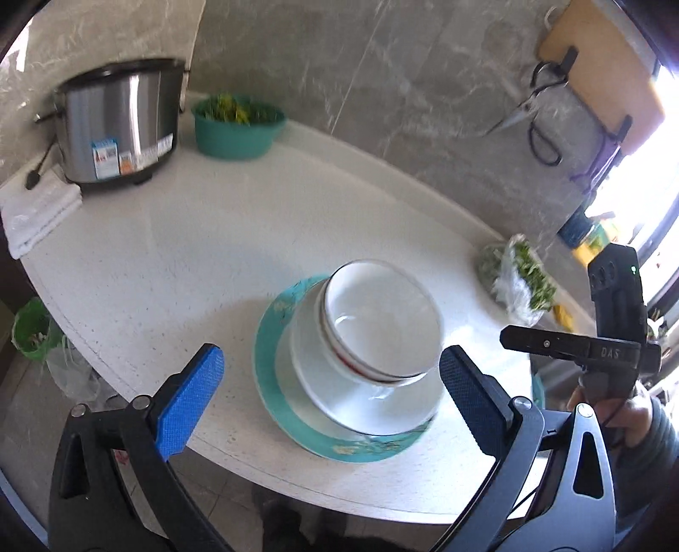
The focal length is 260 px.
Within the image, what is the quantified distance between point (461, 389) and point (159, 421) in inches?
4.14

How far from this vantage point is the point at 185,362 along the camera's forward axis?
20.2 centimetres

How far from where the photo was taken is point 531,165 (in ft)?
1.35

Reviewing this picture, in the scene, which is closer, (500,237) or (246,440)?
(246,440)

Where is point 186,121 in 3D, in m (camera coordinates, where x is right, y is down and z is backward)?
(-0.366, -0.385, -0.507)

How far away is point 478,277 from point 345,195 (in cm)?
31.3

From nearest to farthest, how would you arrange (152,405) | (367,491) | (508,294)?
(152,405)
(367,491)
(508,294)

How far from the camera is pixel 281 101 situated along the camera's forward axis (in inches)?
20.01

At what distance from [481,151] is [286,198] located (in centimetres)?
41.6

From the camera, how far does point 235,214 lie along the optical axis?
346mm

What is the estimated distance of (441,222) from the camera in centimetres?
56.3

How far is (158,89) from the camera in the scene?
23.3cm

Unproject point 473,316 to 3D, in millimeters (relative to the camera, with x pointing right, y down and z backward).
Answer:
(235, 71, -383)

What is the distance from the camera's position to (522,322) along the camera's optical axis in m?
0.43

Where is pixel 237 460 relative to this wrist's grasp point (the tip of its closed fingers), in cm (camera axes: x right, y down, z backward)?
(-7.7, 11.9, -3.4)

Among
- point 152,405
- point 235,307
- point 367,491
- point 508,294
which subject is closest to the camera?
point 152,405

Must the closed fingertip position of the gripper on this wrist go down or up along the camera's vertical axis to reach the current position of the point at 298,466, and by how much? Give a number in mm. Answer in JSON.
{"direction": "down", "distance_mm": 129}

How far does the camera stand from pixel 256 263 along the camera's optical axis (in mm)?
304

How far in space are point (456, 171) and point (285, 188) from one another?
1.207ft

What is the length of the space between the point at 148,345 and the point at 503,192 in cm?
67.8

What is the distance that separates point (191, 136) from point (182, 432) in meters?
0.59

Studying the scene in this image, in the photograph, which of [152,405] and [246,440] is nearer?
[152,405]

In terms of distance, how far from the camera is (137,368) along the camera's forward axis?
0.18 metres

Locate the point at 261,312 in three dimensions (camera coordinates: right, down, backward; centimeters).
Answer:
(-7.3, 4.1, -26.5)

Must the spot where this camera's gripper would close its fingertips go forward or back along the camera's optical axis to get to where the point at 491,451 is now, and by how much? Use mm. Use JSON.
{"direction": "back", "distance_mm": 73}

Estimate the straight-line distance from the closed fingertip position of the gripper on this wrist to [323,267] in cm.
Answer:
21.1

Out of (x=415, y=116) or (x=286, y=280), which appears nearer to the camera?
(x=286, y=280)
